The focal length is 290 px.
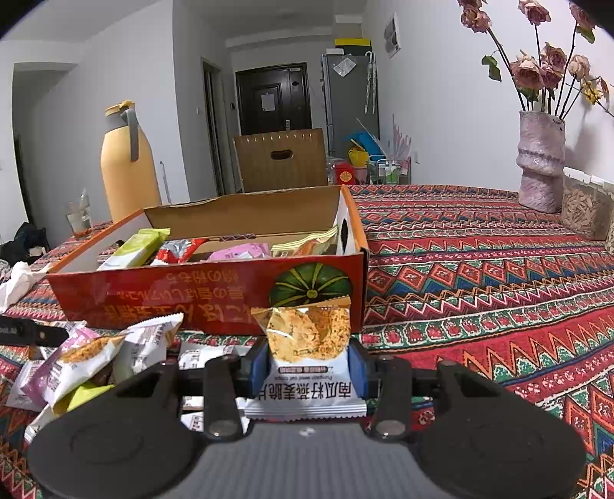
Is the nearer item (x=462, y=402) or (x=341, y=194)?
(x=462, y=402)

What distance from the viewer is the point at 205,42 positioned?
2.551 meters

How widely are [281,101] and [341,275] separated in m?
4.877

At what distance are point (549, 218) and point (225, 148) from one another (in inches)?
156.41

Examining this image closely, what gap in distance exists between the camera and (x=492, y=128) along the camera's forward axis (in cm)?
80.7

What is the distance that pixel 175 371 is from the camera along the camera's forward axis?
0.272ft

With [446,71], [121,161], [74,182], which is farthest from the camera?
[74,182]

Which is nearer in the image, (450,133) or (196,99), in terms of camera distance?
(450,133)

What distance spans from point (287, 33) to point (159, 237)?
469.6 centimetres

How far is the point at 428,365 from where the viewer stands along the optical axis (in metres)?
0.180

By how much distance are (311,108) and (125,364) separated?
4.878 m

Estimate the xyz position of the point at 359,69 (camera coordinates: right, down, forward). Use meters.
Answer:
(0.539, -2.182, 2.380)

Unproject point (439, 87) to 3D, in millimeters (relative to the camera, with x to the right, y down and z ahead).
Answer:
(698, -1004, 1146)

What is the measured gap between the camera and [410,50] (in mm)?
1356

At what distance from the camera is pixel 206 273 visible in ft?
0.634

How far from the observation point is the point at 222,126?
3.465 meters

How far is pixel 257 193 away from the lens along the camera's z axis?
38.9 centimetres

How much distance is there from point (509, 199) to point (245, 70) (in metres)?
4.754

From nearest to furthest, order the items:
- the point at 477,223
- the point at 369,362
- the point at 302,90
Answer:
the point at 369,362
the point at 477,223
the point at 302,90

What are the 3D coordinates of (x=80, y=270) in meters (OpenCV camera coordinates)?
(-0.272, -0.008, 0.262)

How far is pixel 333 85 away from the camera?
8.165ft

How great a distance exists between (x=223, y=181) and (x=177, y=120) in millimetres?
1390

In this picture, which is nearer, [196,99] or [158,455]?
[158,455]
